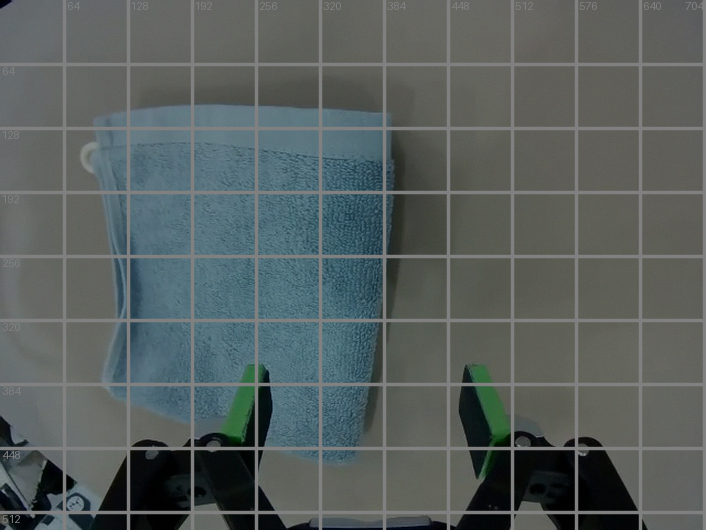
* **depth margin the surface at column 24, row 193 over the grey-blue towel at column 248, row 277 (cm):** 6.2
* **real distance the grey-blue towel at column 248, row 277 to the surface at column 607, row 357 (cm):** 18.5
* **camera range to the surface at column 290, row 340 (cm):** 19.8
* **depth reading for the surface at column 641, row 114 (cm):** 13.3
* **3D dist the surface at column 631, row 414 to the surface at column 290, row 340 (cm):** 19.3
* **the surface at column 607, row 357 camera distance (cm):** 17.0
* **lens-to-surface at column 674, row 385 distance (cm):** 16.2
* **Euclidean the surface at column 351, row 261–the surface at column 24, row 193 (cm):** 30.3
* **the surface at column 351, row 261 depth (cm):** 17.1
